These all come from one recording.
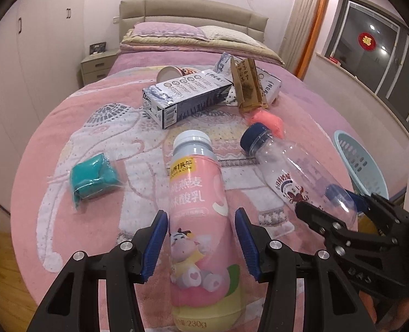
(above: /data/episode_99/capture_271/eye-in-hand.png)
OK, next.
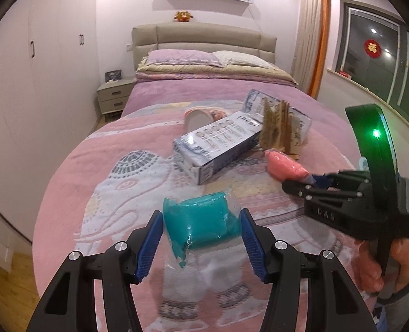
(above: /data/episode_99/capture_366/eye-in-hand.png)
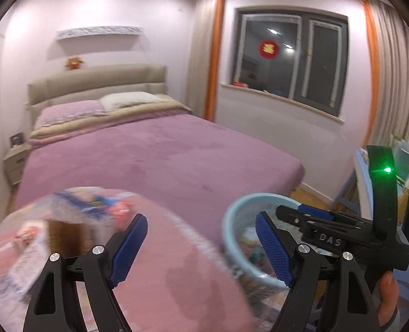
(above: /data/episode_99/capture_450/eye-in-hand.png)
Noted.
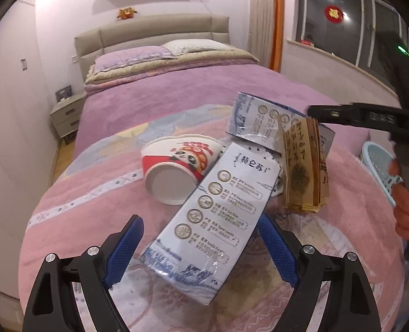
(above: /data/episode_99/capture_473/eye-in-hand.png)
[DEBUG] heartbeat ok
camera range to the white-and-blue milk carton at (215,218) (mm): 115
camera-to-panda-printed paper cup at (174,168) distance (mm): 138
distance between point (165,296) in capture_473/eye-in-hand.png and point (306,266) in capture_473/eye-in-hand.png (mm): 112
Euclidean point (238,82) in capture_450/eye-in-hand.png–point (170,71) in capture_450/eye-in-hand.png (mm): 1068
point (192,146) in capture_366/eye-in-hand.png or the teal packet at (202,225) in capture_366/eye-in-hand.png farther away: point (192,146) in capture_366/eye-in-hand.png
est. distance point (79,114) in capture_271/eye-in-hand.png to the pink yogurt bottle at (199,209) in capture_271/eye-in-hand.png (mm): 252
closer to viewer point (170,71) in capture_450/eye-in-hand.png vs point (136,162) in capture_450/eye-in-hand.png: point (136,162) in capture_450/eye-in-hand.png
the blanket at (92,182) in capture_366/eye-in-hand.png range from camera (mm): 199
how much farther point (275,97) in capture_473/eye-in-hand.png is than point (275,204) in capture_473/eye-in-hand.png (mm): 682
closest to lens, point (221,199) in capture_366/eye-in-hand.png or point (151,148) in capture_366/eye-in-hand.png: point (221,199) in capture_366/eye-in-hand.png
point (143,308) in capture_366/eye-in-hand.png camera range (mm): 102
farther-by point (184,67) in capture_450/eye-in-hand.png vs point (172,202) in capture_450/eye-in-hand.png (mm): 1828
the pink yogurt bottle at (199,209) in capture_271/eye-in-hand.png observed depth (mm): 109
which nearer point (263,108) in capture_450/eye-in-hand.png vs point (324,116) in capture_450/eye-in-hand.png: point (324,116) in capture_450/eye-in-hand.png
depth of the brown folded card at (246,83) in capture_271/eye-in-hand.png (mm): 231
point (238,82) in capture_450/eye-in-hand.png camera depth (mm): 2079
